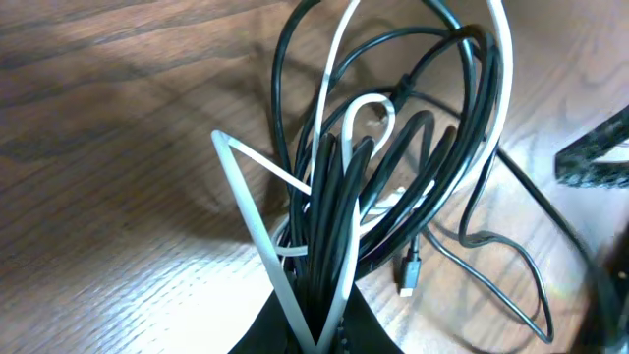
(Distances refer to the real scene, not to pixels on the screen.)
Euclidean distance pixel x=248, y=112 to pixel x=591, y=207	15.7 inches.
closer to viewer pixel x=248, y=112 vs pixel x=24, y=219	Pixel x=24, y=219.
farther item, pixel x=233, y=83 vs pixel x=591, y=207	Pixel x=591, y=207.
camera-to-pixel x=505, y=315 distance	10.3 inches.
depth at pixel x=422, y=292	8.5 inches.
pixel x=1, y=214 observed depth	4.5 inches.
